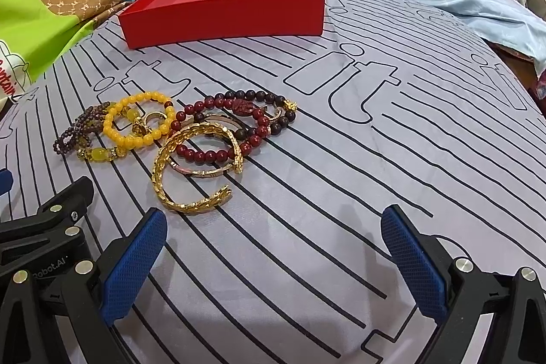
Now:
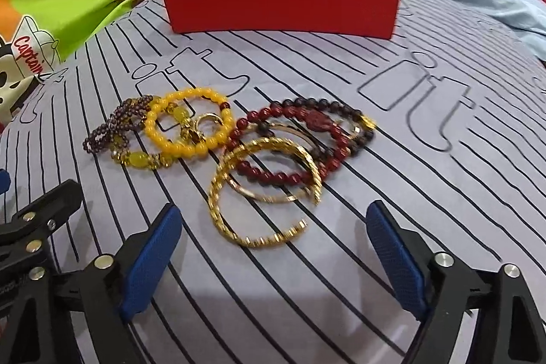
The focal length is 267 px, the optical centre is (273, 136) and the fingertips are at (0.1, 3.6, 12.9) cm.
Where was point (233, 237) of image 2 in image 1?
[172, 205]
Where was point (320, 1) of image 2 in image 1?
[252, 8]
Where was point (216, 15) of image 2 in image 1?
[164, 30]
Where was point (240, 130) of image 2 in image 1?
[179, 121]
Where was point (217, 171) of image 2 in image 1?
[158, 154]
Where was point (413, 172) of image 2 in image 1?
[332, 143]
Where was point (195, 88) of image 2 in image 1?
[145, 93]
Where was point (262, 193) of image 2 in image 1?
[198, 170]
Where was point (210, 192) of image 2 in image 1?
[153, 171]
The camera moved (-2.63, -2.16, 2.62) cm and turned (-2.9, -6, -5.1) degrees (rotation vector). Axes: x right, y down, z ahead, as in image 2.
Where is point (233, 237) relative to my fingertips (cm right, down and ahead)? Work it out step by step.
Match in image 1: (172, 205)
Lens distortion: small
With the camera's turn undone = (172, 205) rotated by (2.9, 6, 5.1) degrees = (199, 181)
Parallax in y = 181 - 237 = -56 px
Pixels from centre = 181 - 136 = 45 px
Depth = (focal length × move down - pixels from centre × move ahead) / parallax = (267 × (-2.16) - 45 × 2.62) / (-56) = (-576.72 - 117.9) / (-56) = -694.62 / (-56) = 12.4 cm
Right of the camera ≈ -2.0 cm
Down from the camera ≈ 5.0 cm
From the fingertips = (right, down, depth) - fingertips = (-2.0, 5.0, 12.4) - (0.1, 3.6, 12.9) = (-2.1, 1.4, -0.5) cm
Would closing now pinch that exact spot? maybe
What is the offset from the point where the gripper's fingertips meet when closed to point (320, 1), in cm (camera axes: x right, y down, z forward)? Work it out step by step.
Match in image 1: (252, 8)
Lens distortion: too large to triangulate
Depth by eye ≈ 22.1 cm
Right of the camera ≈ 4.3 cm
Down from the camera ≈ -12.5 cm
From the fingertips = (right, down, depth) - fingertips = (4.3, -12.5, 22.1) - (0.1, 3.6, 12.9) = (4.2, -16.1, 9.2) cm
Would closing now pinch that exact spot? no
